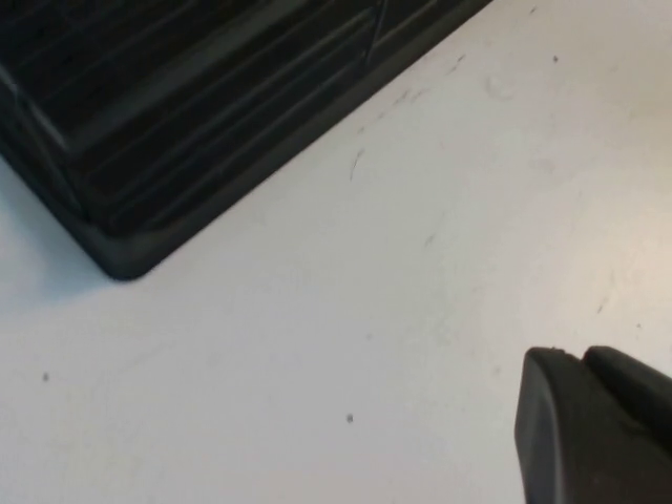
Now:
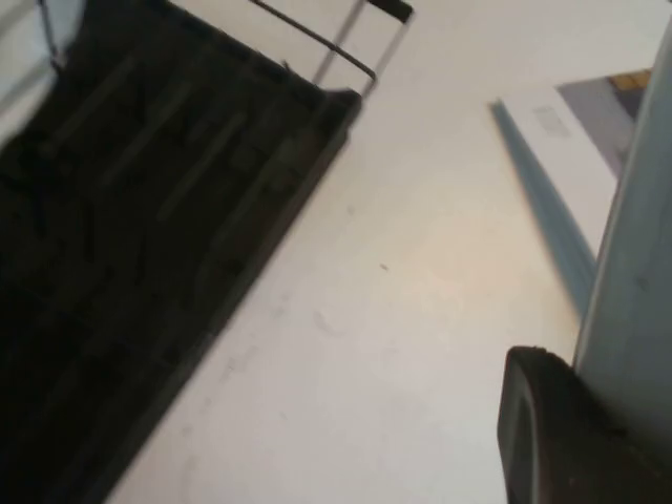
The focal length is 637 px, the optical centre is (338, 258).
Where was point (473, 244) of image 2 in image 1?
[632, 29]
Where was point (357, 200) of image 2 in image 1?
out of view
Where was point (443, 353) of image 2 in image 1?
[576, 103]
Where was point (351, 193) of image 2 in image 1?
out of view
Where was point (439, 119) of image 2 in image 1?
out of view
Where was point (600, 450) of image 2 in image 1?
on the gripper
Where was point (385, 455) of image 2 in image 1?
[497, 161]
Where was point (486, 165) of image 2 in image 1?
out of view
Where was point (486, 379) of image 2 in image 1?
[614, 131]
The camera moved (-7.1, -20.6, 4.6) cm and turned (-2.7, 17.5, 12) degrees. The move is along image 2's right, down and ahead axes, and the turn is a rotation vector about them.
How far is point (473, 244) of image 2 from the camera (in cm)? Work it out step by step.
Match in image 1: (632, 29)
Lens distortion: small
Corrected for the turn = (632, 29) rotated by (2.7, -17.5, -12) degrees = (372, -20)
Disparity in y = -20 - 244 = -264 px
Pixels from centre = -20 - 258 = -278 px
Depth = (focal length × move down - pixels from centre × move ahead) / disparity = (637 × (-20.6) - (-278) × 4.6) / (-264) = (-13122.2 - (-1278.8)) / (-264) = -11843.4 / (-264) = 44.9 cm
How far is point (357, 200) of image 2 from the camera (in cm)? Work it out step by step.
Match in image 1: out of view, so can't triangulate
Depth by eye ≈ 45.5 cm
